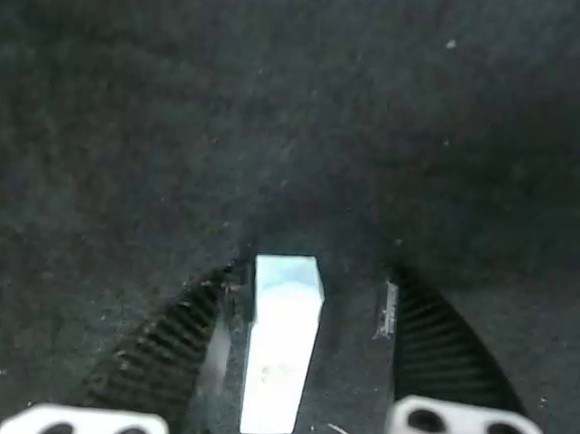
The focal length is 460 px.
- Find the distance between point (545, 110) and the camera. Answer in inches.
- It's about 3.8 inches away.
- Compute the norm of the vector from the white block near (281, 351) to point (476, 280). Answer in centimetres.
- I get 5.6 centimetres.
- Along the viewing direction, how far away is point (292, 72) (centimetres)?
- Estimated at 9.5 centimetres.
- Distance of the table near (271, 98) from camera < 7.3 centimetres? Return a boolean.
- false
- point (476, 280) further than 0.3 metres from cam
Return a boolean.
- false
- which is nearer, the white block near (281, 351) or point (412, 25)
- That would be point (412, 25).
